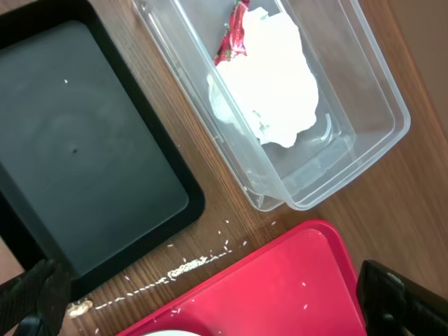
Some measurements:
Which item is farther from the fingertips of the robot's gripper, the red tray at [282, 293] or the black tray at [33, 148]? The red tray
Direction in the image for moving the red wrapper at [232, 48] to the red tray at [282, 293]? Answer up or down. Down
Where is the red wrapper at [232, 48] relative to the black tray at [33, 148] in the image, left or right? Right
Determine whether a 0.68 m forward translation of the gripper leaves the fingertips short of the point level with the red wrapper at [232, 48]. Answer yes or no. No
